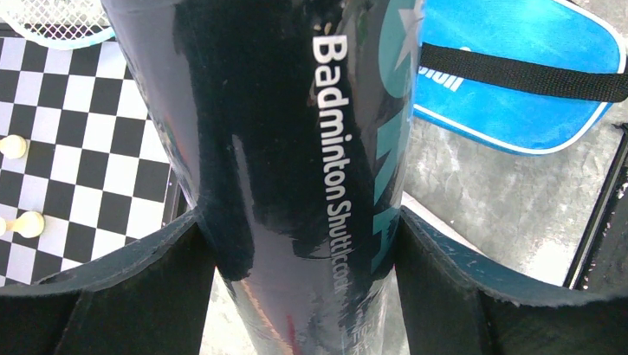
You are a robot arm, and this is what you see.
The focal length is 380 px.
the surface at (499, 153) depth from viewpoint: 26.5 centimeters
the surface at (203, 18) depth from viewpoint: 6.2 centimeters
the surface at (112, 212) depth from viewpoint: 35.0 centimeters
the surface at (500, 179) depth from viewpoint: 26.4 centimeters
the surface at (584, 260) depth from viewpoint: 24.5 centimeters
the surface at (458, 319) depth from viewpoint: 7.9 centimeters
